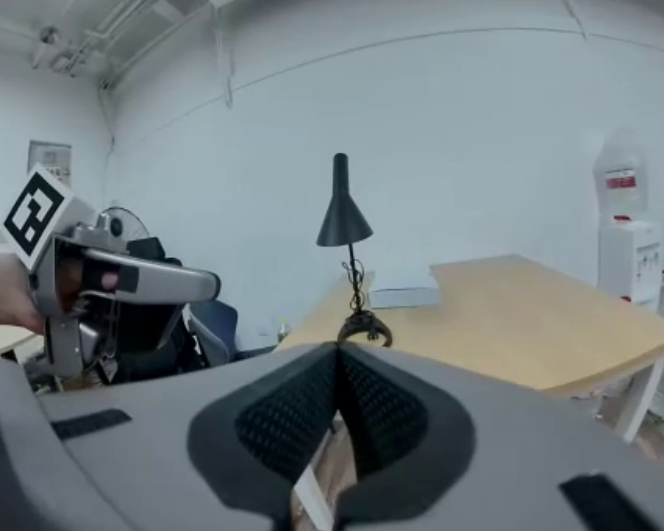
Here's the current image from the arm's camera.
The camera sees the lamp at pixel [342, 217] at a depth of 54 cm.
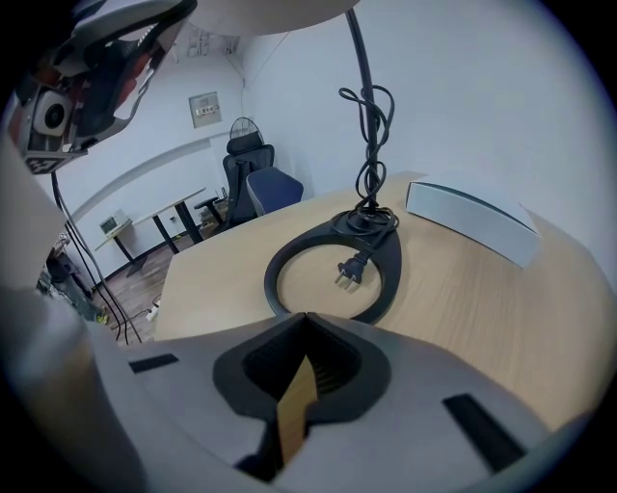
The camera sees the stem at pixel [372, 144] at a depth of 16 cm.
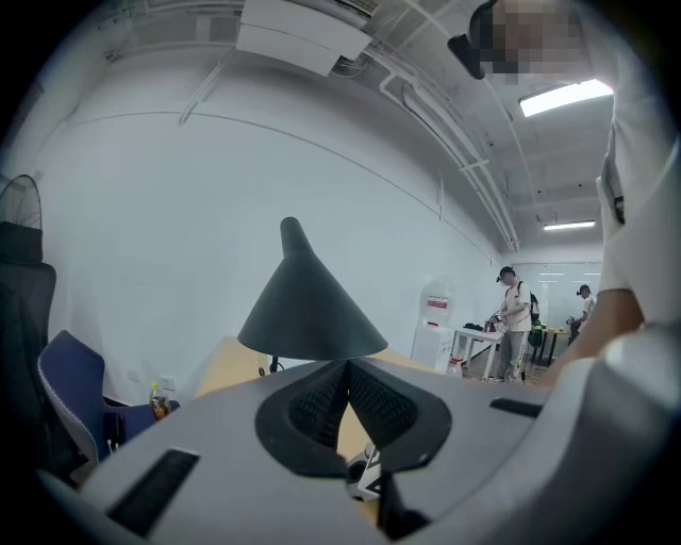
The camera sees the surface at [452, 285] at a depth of 140 cm.
